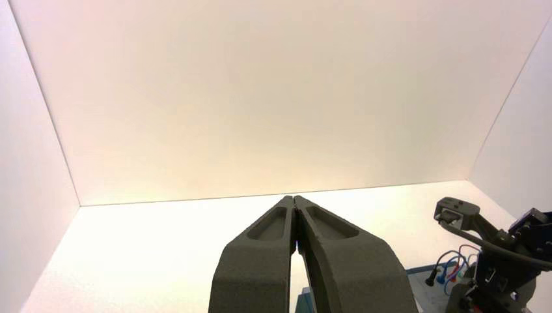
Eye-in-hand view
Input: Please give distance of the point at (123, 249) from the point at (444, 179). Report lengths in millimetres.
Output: About 910 mm.
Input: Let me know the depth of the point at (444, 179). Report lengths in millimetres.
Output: About 884 mm.
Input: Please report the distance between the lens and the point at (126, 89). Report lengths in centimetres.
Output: About 56.4 cm.
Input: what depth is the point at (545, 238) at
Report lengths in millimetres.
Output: About 318 mm.
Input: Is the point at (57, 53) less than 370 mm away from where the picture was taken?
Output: No.
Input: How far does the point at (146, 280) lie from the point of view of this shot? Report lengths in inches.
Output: About 20.8 in.
